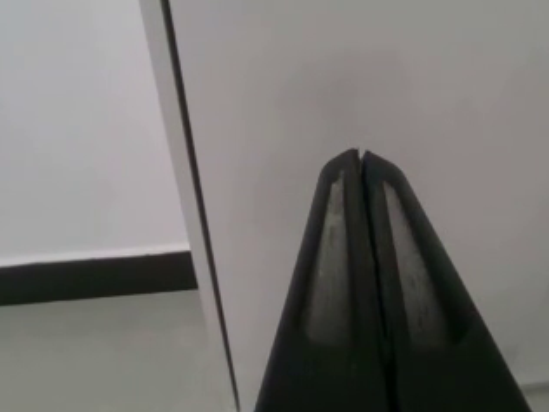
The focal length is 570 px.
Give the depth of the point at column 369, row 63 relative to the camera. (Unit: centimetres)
Roughly 27.9 cm from the viewpoint.
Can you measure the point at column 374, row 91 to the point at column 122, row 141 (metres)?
About 0.418 m.
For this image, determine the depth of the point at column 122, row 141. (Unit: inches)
Around 25.4 in.
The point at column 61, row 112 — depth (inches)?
I'd say 24.3 in.
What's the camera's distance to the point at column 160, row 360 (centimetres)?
It's about 73.4 cm away.
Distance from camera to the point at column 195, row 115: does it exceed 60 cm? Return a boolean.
false
